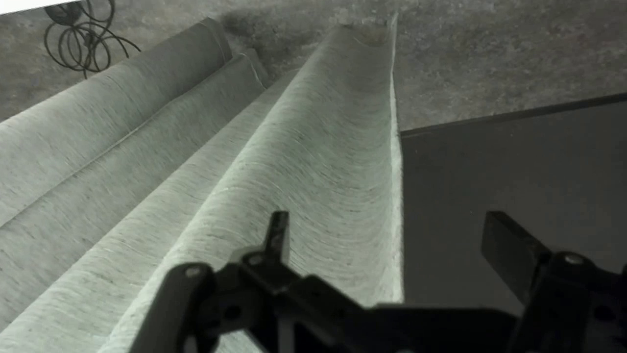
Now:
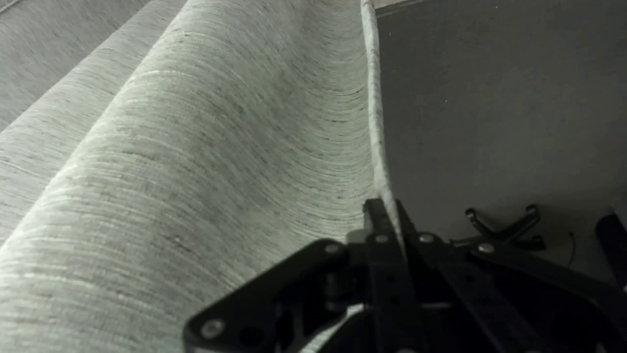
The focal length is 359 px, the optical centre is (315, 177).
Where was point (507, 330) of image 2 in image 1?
on the gripper
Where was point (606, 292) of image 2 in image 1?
on the gripper
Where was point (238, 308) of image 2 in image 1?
on the gripper
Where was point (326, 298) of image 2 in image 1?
on the gripper
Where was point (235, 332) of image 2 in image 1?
on the gripper
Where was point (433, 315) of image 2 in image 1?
on the gripper
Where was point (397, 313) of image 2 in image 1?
on the gripper
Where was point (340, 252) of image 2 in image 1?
on the gripper
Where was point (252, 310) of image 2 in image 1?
on the gripper
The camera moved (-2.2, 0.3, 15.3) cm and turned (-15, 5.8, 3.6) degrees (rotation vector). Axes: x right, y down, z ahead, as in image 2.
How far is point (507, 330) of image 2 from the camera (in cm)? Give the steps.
Same point in image 1: it moves with the camera, so can't triangulate
Depth ≈ 7.7 cm
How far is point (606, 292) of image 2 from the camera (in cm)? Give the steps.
Same point in image 1: it moves with the camera, so can't triangulate
Depth ≈ 9.8 cm
